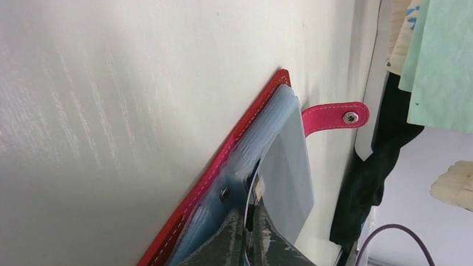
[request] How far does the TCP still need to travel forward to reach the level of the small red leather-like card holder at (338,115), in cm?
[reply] ~8.3 centimetres.
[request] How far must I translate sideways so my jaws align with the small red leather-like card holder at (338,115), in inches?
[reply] Right by 2.4 inches.
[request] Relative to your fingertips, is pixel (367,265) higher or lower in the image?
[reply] Lower.
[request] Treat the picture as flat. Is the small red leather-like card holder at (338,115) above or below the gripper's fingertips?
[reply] Above.
